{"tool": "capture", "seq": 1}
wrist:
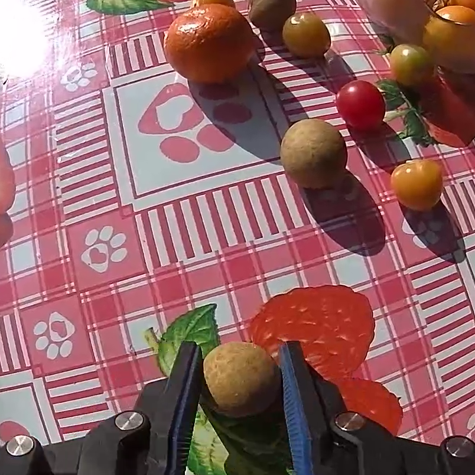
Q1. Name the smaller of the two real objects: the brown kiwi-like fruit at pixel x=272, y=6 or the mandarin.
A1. brown kiwi-like fruit

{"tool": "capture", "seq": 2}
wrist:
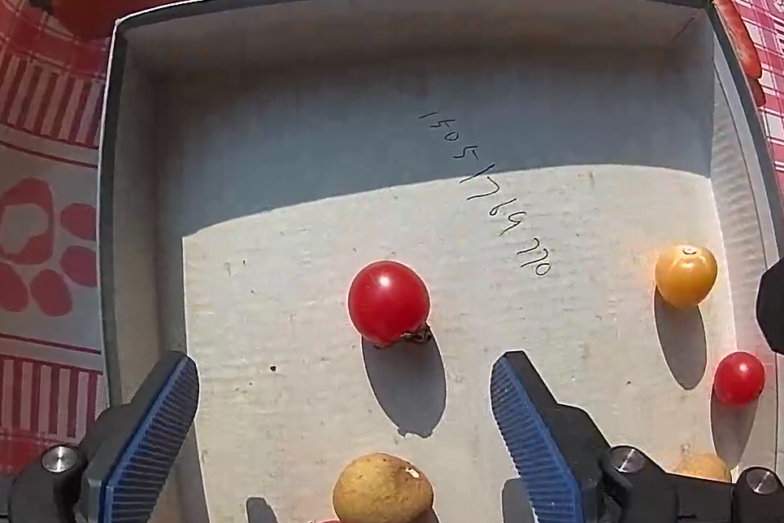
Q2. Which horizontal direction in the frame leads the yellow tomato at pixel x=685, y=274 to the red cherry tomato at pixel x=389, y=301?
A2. left

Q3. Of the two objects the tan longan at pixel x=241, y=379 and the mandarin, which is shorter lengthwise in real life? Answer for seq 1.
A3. tan longan

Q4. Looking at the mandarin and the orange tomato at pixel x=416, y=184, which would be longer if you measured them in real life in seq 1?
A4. mandarin

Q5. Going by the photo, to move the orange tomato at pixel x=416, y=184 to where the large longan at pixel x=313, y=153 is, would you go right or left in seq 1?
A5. left

